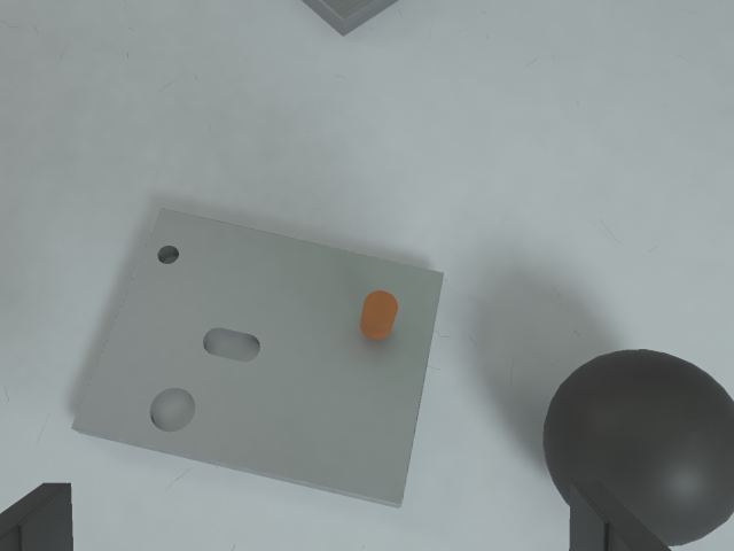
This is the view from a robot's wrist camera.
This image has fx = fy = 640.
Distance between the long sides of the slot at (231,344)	1 centimeter
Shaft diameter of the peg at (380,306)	1 centimeter
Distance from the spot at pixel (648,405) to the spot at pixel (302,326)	11 centimeters
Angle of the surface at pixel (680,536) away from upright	22°
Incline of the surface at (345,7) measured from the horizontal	0°
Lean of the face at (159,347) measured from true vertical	90°
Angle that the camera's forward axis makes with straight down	25°
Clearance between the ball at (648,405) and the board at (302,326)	4 centimeters
